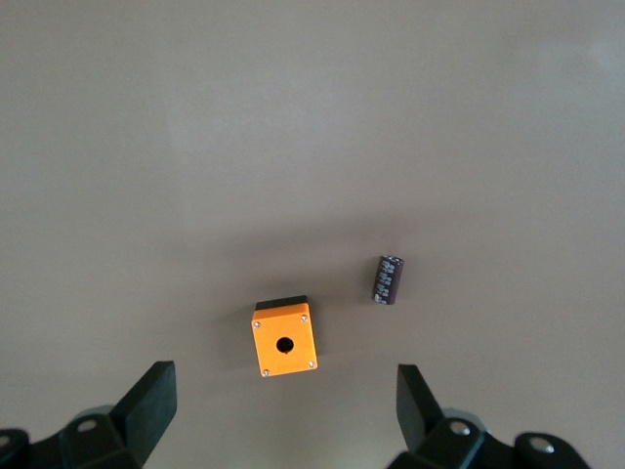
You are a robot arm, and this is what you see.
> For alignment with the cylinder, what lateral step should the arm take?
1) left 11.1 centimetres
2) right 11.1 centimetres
2) right 11.1 centimetres
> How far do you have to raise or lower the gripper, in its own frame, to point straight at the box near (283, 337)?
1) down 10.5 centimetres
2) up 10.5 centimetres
1) down 10.5 centimetres
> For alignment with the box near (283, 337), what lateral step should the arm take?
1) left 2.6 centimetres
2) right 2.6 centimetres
1) left 2.6 centimetres
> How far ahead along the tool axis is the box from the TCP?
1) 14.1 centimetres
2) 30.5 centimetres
2) 30.5 centimetres
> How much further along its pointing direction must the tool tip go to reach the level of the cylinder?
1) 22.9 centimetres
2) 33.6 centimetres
2) 33.6 centimetres
